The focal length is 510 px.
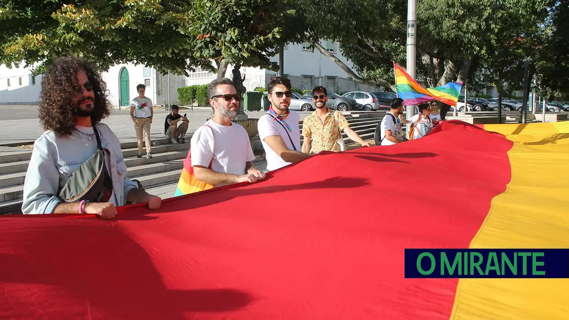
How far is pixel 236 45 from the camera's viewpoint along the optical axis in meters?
8.80

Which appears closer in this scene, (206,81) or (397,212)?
(397,212)

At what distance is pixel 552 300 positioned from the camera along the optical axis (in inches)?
83.7

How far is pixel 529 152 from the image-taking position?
6.68 m

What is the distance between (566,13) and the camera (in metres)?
22.8

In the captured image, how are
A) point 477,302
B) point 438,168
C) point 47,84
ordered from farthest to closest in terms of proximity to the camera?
point 438,168 > point 47,84 > point 477,302

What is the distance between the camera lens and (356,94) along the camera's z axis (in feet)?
119

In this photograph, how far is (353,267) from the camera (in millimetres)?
2525

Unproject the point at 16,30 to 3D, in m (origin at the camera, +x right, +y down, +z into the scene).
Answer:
(-5.34, -2.59, 10.23)

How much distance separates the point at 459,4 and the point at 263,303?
58.2 feet

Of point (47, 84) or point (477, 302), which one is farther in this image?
point (47, 84)

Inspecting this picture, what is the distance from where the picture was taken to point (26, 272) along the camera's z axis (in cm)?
211

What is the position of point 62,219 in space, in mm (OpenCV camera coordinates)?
(-1151, 308, 2656)

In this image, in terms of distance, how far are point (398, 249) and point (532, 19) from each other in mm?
20532

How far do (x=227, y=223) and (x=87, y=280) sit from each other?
981 millimetres

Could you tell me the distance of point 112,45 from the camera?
11.4 m

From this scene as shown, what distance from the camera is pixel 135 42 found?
440 inches

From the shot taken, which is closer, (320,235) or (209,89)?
(320,235)

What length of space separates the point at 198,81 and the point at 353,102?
15404mm

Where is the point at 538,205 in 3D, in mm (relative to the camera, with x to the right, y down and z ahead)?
(1728, 310, 3484)

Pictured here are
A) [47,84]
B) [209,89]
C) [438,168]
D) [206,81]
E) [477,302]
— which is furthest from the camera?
[206,81]

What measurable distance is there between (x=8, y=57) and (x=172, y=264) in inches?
364

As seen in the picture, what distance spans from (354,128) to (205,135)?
19.0 m
